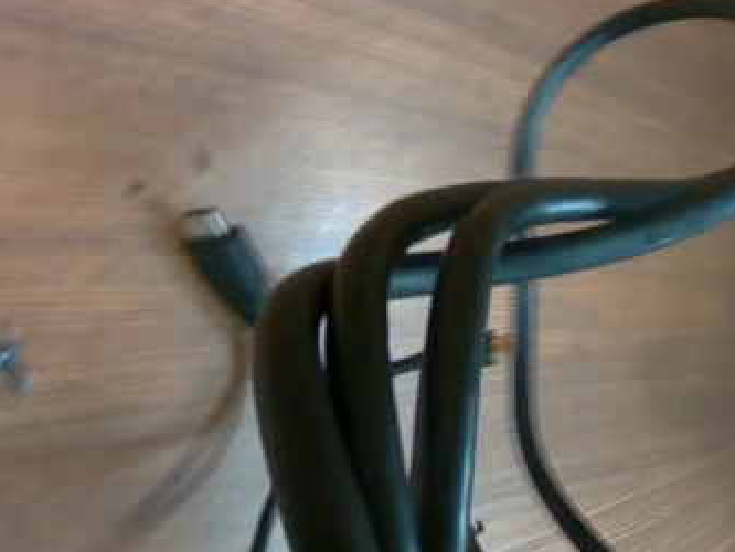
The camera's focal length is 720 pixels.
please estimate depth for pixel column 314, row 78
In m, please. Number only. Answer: 0.269
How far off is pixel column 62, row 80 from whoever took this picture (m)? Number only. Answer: 0.213
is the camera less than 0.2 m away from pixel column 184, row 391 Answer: no
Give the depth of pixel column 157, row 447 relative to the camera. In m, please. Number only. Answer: 0.253
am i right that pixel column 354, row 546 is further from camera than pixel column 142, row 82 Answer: no
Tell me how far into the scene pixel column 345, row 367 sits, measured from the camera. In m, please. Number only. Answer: 0.078
